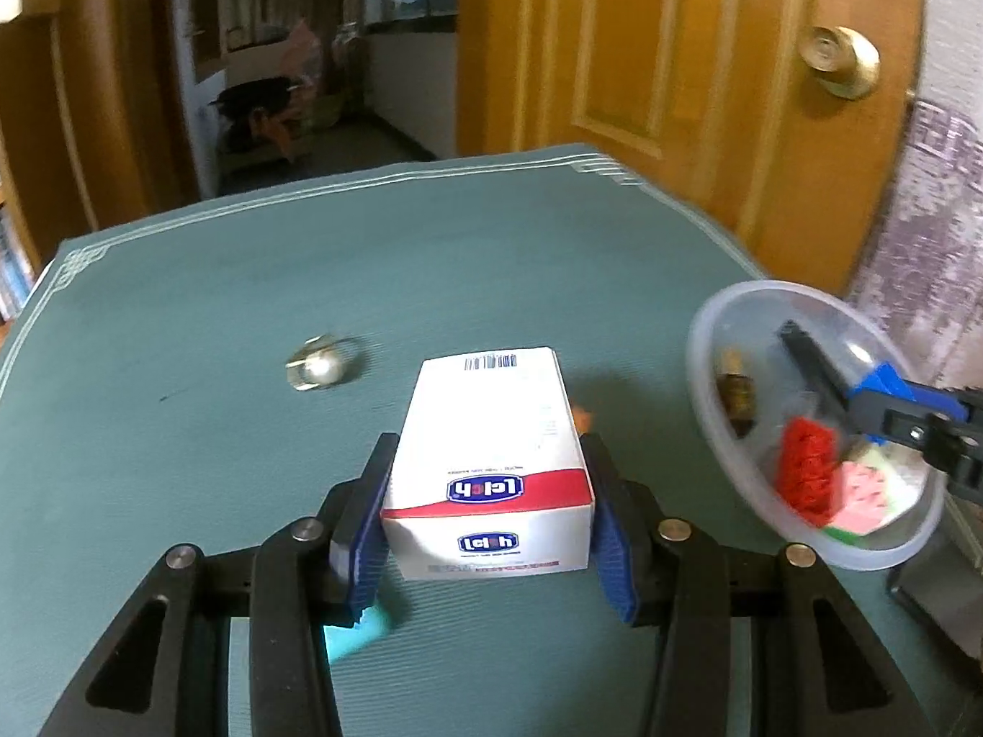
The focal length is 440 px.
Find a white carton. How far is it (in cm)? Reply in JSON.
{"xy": [491, 492], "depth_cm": 9.0}
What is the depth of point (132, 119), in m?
0.57
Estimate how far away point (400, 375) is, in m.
0.26
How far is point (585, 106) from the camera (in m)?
0.61
